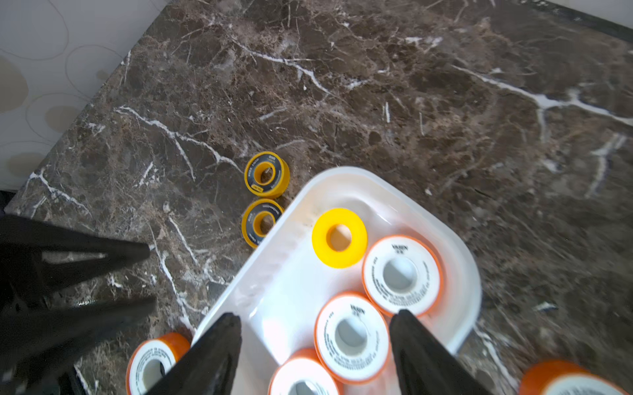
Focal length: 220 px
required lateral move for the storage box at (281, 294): left
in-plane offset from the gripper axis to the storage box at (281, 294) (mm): left by 41 and down by 122
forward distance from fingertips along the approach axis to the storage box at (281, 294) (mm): 119
